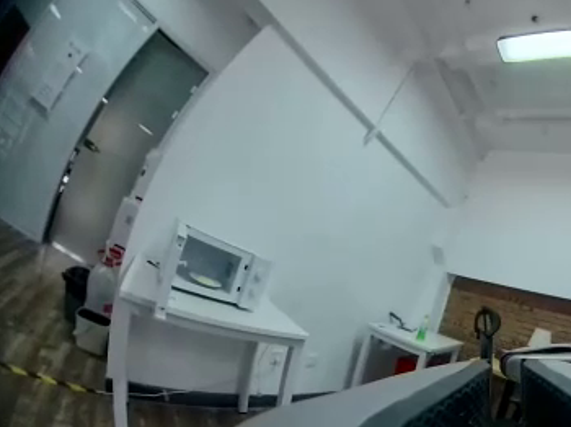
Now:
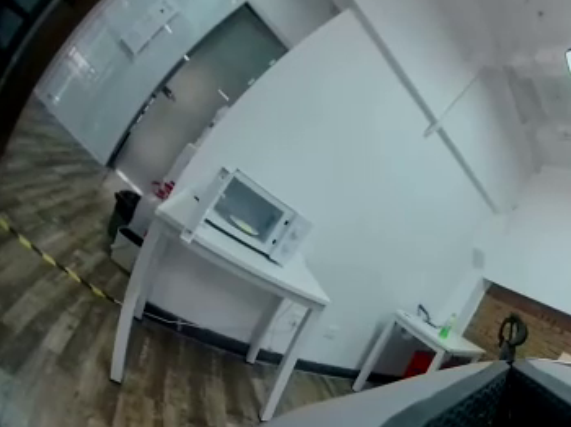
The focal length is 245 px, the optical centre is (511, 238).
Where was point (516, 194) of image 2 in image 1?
[464, 185]
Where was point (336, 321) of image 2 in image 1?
[314, 349]
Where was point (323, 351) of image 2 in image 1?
[309, 381]
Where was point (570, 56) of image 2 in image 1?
[501, 44]
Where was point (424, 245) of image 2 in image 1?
[384, 253]
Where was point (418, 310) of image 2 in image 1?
[390, 318]
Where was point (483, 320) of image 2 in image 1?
[454, 313]
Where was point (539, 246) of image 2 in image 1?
[495, 233]
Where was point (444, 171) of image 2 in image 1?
[390, 176]
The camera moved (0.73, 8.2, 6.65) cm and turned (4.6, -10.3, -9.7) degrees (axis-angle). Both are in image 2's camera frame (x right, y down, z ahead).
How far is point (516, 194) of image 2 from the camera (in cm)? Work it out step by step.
In image 1: (464, 185)
Lens distortion: small
Without the rotation = (464, 185) rotated by (-4.6, 10.3, 9.7) degrees = (516, 203)
Shift in y = 203 - 194 = 9 px, too small to triangulate
Depth ≈ 305.2 cm
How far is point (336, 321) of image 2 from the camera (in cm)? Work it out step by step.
In image 1: (314, 349)
Lens distortion: too large to triangulate
Depth ≈ 158.4 cm
